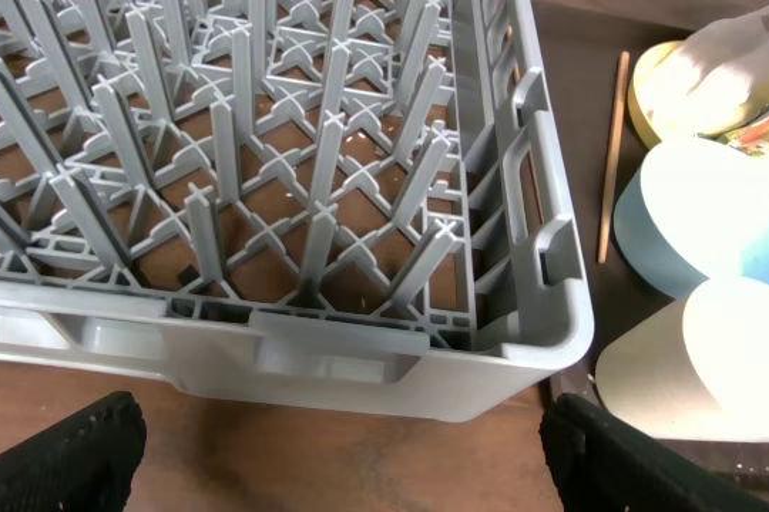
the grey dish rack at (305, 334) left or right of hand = left
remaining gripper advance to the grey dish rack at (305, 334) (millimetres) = 65
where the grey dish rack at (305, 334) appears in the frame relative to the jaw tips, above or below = above
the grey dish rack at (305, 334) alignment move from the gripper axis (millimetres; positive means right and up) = (-11, -25)
